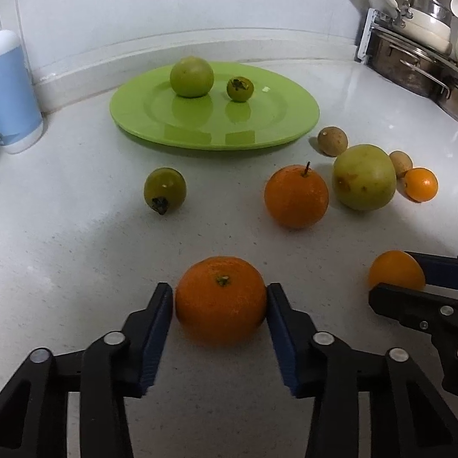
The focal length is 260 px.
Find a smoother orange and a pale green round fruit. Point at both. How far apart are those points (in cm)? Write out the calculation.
Smoother orange: at (220, 295), depth ≈ 10.0 cm
Pale green round fruit: at (364, 175), depth ≈ 15.0 cm
Gap in the image plane ≈ 11.2 cm
Depth gap = 15.0 − 10.0 = 5.0 cm
Straight-line distance = √(gap in the image plane² + depth gap²) = √(11.2² + 5.0²) = 12.3 cm
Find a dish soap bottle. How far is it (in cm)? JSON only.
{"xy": [14, 114], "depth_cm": 18.5}
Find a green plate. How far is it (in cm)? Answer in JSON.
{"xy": [281, 111], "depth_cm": 25.4}
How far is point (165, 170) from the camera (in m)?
0.160
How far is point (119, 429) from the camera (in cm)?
4.2
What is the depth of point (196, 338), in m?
0.104
